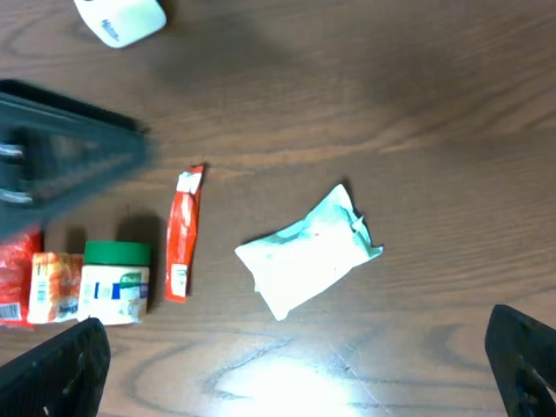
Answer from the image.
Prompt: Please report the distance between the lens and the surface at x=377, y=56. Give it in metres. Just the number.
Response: 0.416

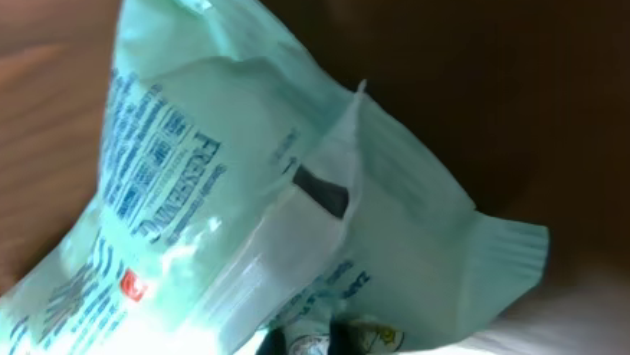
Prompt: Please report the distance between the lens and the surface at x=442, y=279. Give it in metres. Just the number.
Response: 0.088

